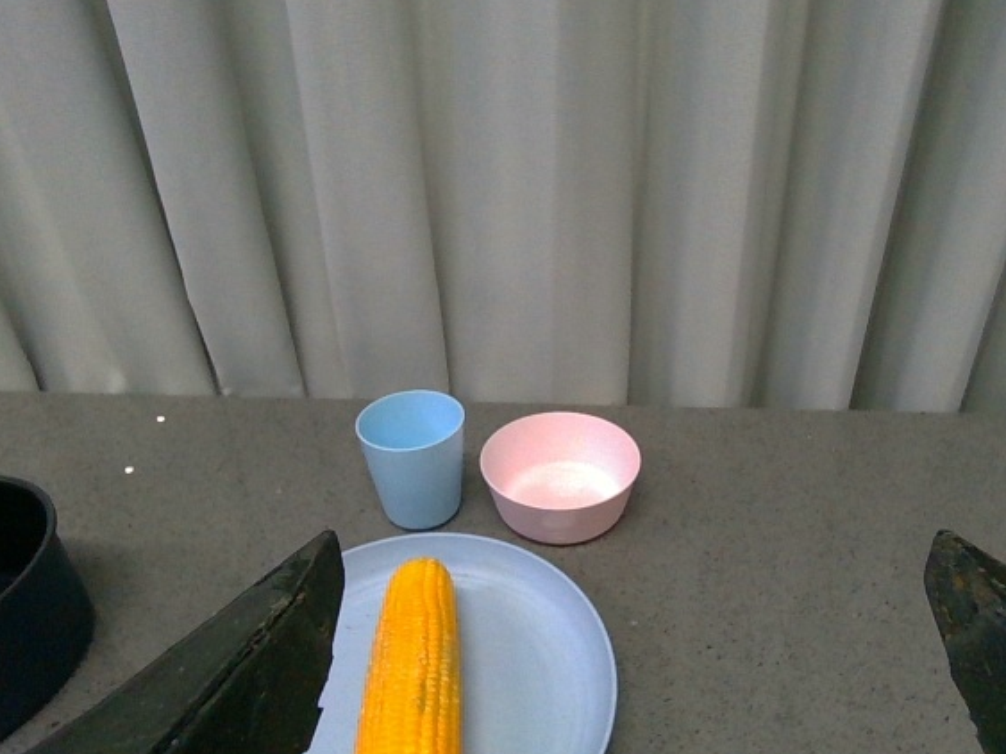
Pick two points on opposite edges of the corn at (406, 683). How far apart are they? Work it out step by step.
True size: about 4.9 cm
Edge pixels: (365, 683), (461, 683)
Size in the image = 461 - 365 = 96 px
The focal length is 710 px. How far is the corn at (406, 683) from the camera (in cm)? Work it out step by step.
Distance from the camera = focal length * true size / size in the image = 710 * 4.9 / 96 = 36.2 cm
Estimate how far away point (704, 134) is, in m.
0.554
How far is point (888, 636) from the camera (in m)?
0.437
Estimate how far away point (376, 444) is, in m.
0.523
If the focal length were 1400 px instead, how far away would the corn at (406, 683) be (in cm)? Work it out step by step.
Distance from the camera = focal length * true size / size in the image = 1400 * 4.9 / 96 = 71.5 cm
